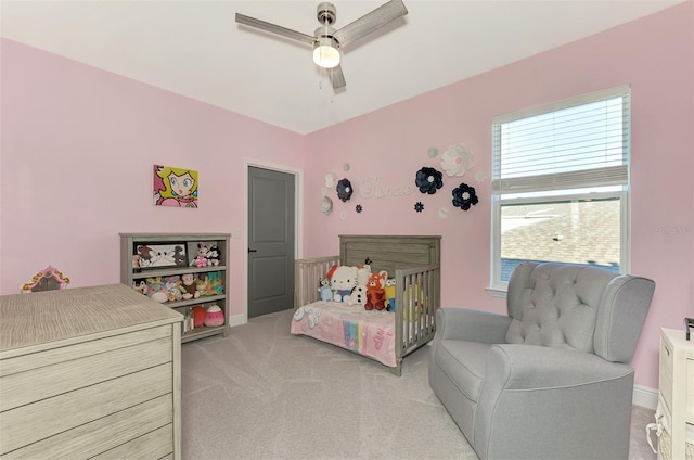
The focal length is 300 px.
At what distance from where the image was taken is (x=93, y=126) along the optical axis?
2697mm

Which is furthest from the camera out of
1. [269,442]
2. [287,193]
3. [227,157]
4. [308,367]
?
[287,193]

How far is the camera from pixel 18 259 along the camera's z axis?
7.76 feet

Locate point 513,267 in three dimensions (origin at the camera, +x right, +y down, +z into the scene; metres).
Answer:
(1.48, 0.33, 2.67)

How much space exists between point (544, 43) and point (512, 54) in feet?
0.75

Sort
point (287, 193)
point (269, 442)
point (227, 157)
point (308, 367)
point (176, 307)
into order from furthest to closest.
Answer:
point (287, 193) > point (227, 157) > point (176, 307) > point (308, 367) > point (269, 442)

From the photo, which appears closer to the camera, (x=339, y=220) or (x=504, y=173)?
(x=504, y=173)

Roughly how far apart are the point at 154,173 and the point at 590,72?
392cm

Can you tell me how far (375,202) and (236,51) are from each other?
206 centimetres

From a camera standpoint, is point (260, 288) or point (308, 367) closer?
point (308, 367)

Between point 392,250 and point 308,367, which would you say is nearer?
point 308,367

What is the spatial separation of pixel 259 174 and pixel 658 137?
3830mm

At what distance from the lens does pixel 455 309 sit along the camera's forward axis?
2.09 m

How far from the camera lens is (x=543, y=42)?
93.1 inches

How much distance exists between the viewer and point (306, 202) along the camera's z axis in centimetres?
448

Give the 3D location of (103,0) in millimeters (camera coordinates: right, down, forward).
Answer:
(-1573, -1482, 1939)

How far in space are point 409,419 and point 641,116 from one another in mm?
2557

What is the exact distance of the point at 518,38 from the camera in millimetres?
2311

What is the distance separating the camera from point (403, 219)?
3381mm

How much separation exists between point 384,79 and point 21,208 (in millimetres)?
3255

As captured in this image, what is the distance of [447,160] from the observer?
9.80 ft

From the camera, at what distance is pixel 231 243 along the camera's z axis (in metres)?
3.70

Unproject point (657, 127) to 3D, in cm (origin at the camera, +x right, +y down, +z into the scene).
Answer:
(208, -68, 201)
